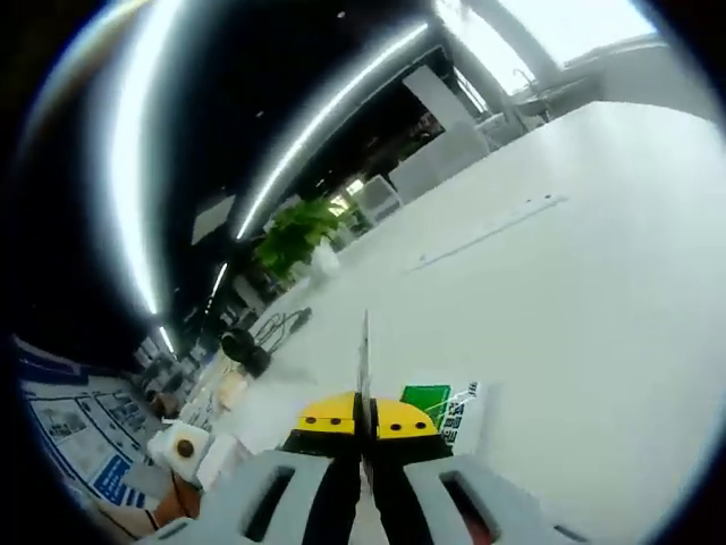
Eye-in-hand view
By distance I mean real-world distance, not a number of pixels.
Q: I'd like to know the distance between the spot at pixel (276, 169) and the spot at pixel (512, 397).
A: 432.9 centimetres
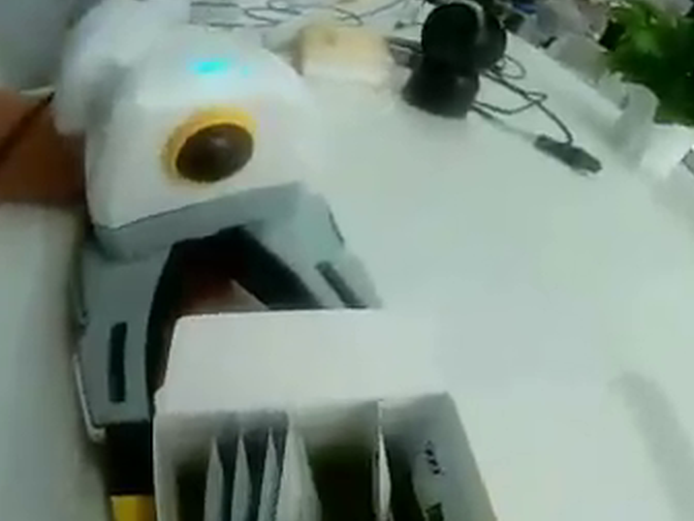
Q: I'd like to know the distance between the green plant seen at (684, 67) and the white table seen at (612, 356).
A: 54.7 centimetres
